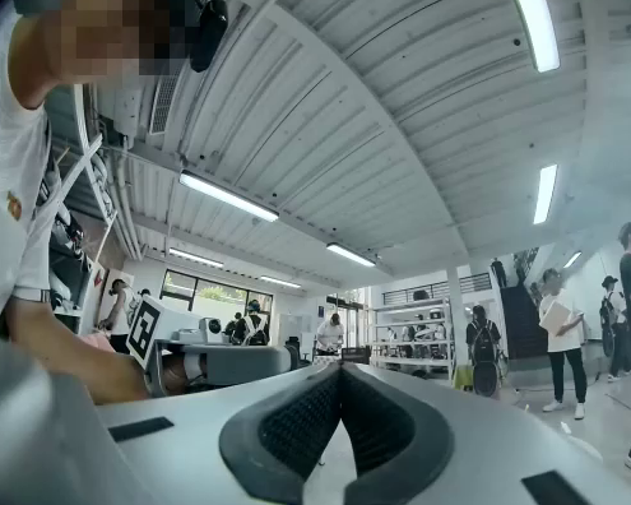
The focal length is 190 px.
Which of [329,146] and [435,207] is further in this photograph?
[435,207]

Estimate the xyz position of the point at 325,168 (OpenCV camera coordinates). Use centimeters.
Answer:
(10.5, -97.5, 216.2)

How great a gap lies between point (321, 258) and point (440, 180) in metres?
2.929

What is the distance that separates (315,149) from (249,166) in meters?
0.839

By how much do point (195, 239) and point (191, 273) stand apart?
6.668 ft

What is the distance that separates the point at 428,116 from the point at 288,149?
4.739 feet

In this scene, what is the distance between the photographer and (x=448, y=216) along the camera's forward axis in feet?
7.576

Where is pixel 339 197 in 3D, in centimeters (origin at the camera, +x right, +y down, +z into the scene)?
(32.2, -76.6, 258.5)

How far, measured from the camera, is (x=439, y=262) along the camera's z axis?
3.924 m

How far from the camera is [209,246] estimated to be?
3.933m

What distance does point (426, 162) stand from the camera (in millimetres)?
1875

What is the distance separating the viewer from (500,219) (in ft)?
7.860

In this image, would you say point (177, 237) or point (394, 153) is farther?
point (177, 237)

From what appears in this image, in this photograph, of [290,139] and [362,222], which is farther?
[362,222]

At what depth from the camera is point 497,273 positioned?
5.712 meters

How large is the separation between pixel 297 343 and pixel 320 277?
214.5 centimetres

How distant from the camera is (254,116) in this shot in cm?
165.8

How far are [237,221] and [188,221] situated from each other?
41.62 inches

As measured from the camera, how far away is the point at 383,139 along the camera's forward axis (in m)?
1.734

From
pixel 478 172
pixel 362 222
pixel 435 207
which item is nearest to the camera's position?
pixel 478 172

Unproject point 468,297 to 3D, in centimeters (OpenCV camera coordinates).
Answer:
(707.2, 202.5, 710.7)

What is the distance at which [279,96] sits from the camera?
1.473m

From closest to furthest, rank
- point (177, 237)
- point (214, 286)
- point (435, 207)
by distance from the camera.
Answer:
point (435, 207) → point (177, 237) → point (214, 286)
